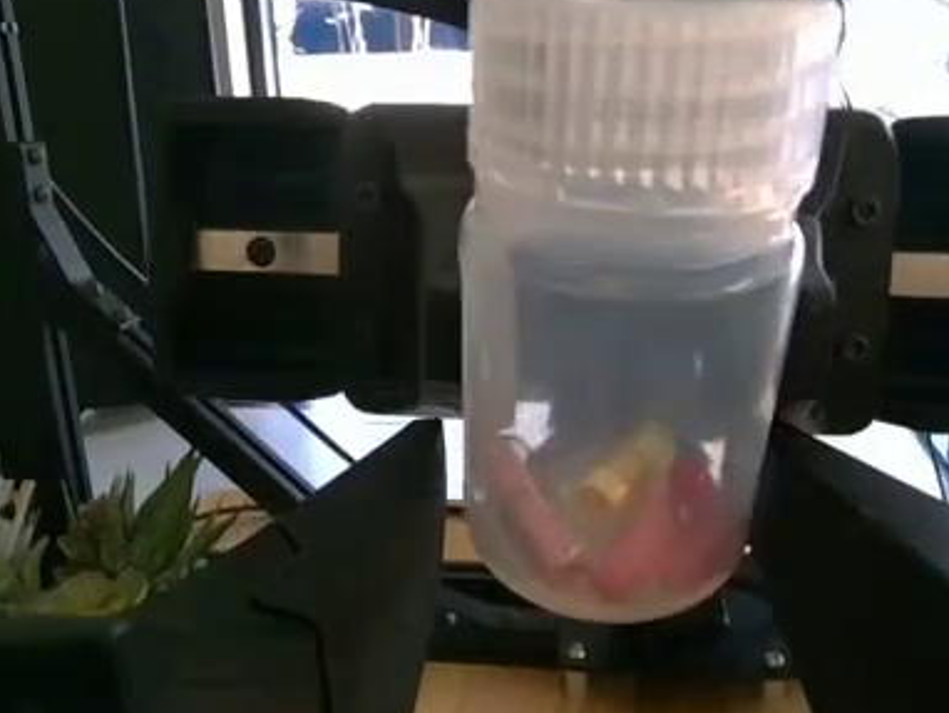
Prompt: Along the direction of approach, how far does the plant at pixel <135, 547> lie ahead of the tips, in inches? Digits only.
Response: 10.0

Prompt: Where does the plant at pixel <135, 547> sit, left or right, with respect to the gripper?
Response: left

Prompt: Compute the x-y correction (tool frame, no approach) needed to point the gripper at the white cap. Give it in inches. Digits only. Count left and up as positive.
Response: [+0.0, +2.0]

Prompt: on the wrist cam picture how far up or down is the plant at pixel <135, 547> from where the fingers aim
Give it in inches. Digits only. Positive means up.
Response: -8.3

